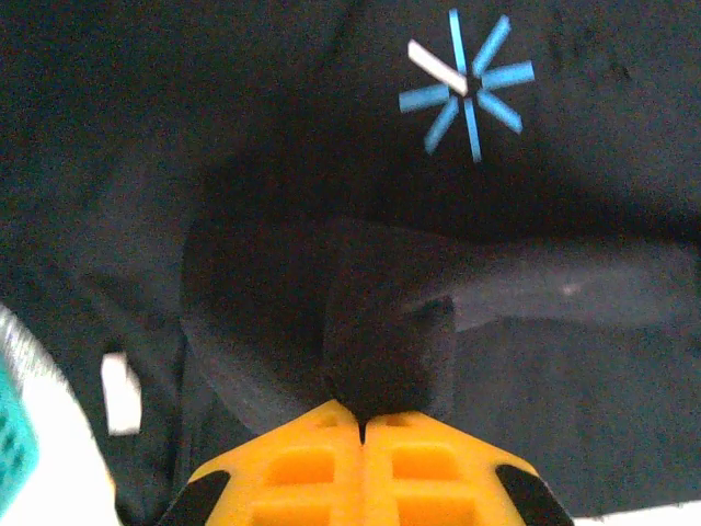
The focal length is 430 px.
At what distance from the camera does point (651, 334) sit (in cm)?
18.6

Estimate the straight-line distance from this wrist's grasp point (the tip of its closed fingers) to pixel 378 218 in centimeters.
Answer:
10.8

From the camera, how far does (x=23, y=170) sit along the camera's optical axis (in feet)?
0.648

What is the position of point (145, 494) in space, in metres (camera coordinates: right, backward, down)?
(-0.114, -0.229, 0.125)

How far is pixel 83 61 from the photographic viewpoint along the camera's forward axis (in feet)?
0.605

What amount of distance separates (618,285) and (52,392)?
280mm

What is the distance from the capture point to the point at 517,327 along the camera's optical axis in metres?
0.190

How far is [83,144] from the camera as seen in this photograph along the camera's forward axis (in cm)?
19.2

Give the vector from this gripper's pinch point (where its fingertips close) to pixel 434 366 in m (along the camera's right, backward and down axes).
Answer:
(0.017, -0.008, -0.010)

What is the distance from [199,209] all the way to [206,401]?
95mm

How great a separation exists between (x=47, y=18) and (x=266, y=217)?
0.414ft

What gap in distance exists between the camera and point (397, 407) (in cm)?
8.6

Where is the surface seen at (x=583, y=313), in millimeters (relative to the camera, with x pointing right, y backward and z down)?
(99, -184, 22)

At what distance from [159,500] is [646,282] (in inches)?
10.28

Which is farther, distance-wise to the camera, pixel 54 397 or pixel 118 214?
pixel 54 397

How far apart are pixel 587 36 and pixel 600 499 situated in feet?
0.662

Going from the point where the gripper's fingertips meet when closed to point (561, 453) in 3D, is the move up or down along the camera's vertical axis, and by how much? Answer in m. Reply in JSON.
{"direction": "down", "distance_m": 0.053}

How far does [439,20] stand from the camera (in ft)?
0.548

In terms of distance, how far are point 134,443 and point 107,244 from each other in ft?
0.347

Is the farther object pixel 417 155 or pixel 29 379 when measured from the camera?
pixel 29 379

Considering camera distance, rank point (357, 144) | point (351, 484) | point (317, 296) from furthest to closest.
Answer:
point (357, 144) > point (317, 296) > point (351, 484)

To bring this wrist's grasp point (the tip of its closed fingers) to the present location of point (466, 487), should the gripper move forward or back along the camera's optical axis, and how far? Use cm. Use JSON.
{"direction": "back", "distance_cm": 3.5}

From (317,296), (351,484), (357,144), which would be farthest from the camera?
(357,144)

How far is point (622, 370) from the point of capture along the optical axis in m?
0.190

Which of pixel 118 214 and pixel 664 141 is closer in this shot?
pixel 664 141

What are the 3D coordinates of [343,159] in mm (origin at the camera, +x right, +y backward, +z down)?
(-5, -182, -45)

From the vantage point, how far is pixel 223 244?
7.34 inches
